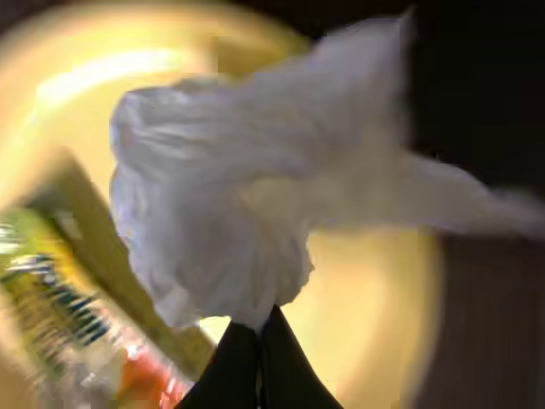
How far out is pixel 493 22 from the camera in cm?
13.1

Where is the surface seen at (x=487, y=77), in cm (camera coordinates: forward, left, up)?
(13.3, -7.6, 4.5)

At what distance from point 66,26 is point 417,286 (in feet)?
0.470

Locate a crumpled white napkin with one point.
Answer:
[232,216]

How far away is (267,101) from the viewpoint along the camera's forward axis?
11.7cm

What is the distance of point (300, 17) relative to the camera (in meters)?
0.131

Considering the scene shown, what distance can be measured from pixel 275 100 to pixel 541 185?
10.2 cm

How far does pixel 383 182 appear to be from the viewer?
12.8 centimetres

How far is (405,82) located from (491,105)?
31mm

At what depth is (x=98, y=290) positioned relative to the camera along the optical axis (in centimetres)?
13.7

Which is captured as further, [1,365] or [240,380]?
[1,365]

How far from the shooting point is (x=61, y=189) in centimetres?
13.8

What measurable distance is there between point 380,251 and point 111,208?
9.8cm

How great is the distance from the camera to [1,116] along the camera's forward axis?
12.5cm

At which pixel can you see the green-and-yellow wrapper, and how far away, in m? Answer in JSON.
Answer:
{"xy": [49, 297], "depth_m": 0.136}

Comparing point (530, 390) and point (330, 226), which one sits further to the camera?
point (530, 390)

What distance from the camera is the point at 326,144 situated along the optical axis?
0.395ft

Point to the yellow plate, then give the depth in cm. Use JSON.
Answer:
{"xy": [380, 297], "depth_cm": 13.4}

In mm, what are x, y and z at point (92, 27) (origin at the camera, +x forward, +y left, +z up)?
(114, 58, 57)

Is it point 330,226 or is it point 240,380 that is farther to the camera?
point 330,226
